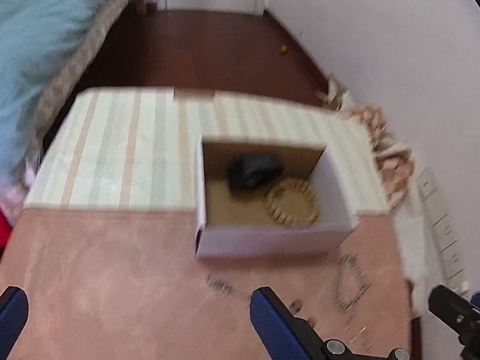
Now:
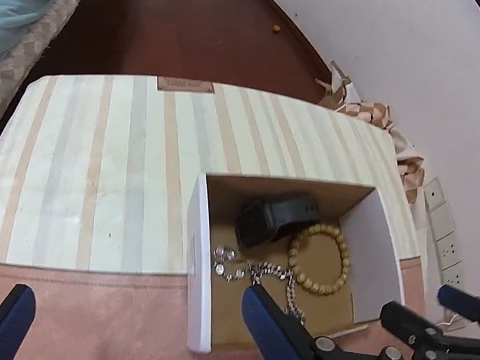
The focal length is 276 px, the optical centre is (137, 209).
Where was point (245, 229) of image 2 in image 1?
[233, 180]
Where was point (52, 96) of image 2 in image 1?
[97, 103]
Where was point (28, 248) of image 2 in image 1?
[85, 197]
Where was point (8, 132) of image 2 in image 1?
[66, 126]
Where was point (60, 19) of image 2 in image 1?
[94, 48]
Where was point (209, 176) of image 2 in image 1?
[204, 142]
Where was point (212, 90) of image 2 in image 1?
[213, 98]
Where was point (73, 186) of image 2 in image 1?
[116, 159]
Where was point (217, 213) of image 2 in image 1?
[213, 169]
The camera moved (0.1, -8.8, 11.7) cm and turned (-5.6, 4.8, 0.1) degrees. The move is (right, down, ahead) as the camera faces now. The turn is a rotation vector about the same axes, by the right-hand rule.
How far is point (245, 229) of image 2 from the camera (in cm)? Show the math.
Match in image 1: (233, 180)
Lens distortion: too large to triangulate
Estimated depth ≈ 21.8 cm
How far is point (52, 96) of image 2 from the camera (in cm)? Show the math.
Match in image 1: (97, 103)
Lens distortion: too large to triangulate
Estimated depth ≈ 33.2 cm
